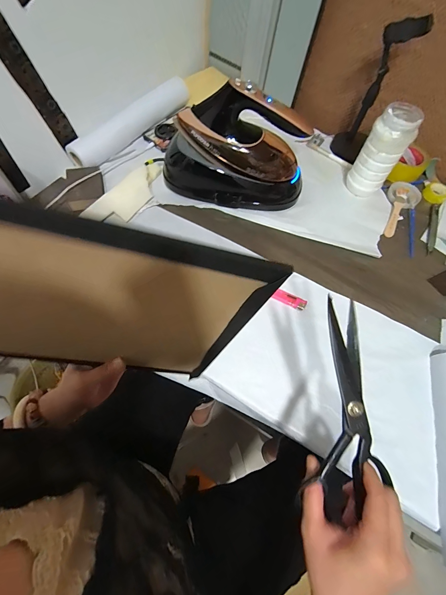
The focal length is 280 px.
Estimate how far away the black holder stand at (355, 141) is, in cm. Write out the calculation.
Edge pixels: (415, 17), (334, 155)
True size across the line of sight ~ 34.9 cm
Size in pixels = sqrt((415 - 334)**2 + (155 - 17)**2) = 160 px
Depth = focal length * true size / size in pixels = 280 * 34.9 / 160 = 61.1 cm
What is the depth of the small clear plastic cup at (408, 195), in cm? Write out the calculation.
Edge pixels: (386, 195), (421, 195)
True size across the line of sight ~ 8.1 cm
Size in pixels = 421 - 386 = 35 px
Depth = focal length * true size / size in pixels = 280 * 8.1 / 35 = 64.8 cm
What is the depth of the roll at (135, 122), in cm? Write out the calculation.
Edge pixels: (74, 162), (187, 88)
True size across the line of sight ~ 32.8 cm
Size in pixels = sqrt((187 - 74)**2 + (162 - 88)**2) = 135 px
Depth = focal length * true size / size in pixels = 280 * 32.8 / 135 = 68.0 cm
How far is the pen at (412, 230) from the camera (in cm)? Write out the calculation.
Edge pixels: (412, 209), (411, 257)
True size across the line of sight ~ 10.4 cm
Size in pixels = sqrt((412 - 411)**2 + (257 - 209)**2) = 48 px
Depth = focal length * true size / size in pixels = 280 * 10.4 / 48 = 60.7 cm
